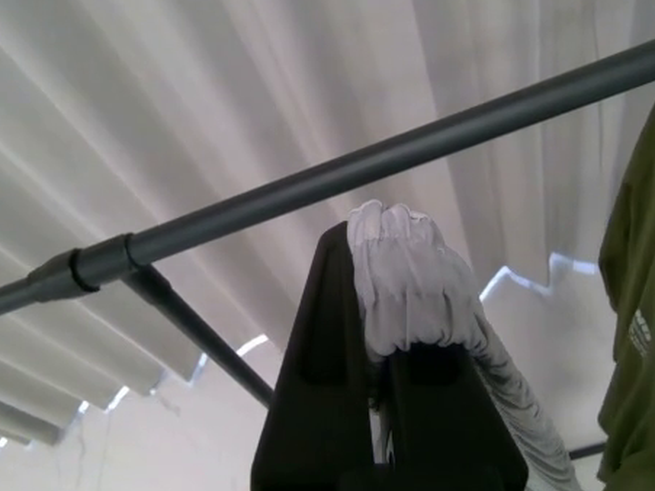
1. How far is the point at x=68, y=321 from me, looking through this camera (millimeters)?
1356 mm
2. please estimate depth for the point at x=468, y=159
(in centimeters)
112.9 cm
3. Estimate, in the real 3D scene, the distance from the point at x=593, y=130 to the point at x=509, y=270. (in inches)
20.6 in
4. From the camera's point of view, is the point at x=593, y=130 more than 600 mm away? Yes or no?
Yes
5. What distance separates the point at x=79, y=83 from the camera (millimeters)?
857 mm
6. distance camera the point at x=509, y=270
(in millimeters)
1486 mm
